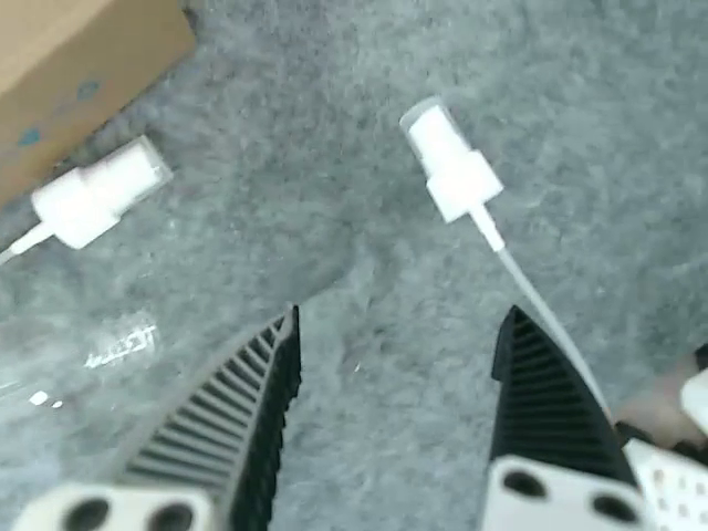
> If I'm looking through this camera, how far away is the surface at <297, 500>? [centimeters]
Approx. 18.3cm
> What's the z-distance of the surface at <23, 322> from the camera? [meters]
Approx. 0.180m
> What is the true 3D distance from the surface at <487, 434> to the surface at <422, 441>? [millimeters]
Approx. 24mm
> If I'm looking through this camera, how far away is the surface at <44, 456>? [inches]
Approx. 7.2in
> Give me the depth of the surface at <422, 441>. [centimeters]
Approx. 18.1cm
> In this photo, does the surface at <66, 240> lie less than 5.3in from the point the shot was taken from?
No
